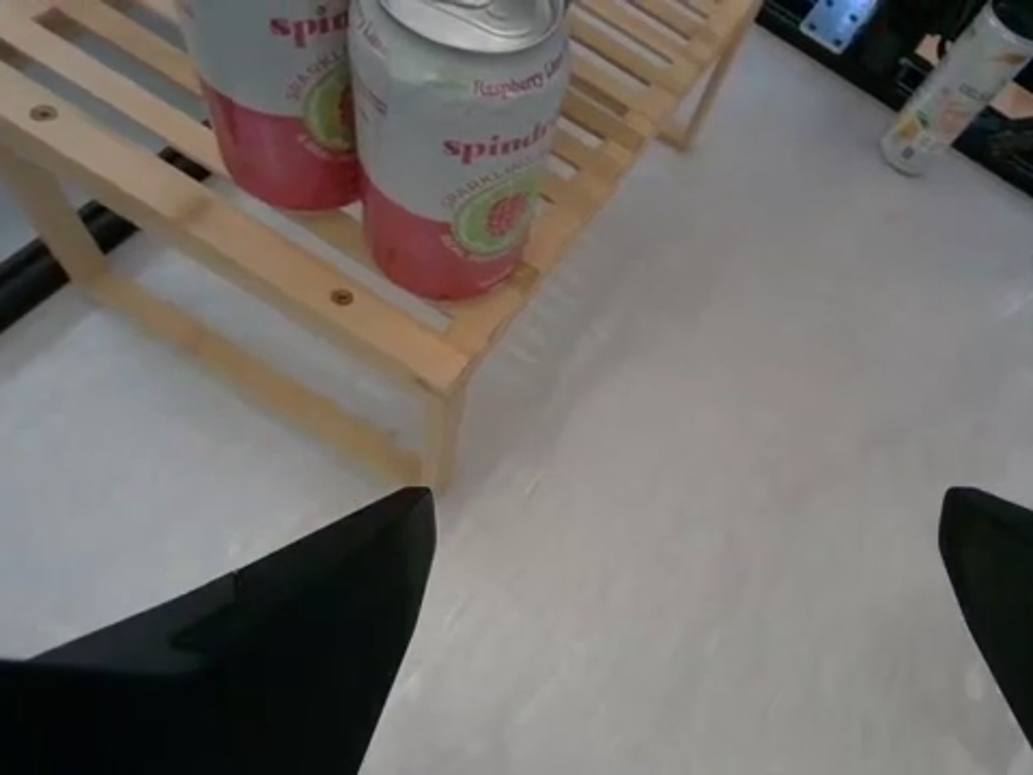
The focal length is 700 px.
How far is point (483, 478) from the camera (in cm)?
43.3
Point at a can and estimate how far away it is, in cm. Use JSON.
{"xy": [461, 63], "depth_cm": 18.9}
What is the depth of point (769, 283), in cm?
56.5
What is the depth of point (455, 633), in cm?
39.2
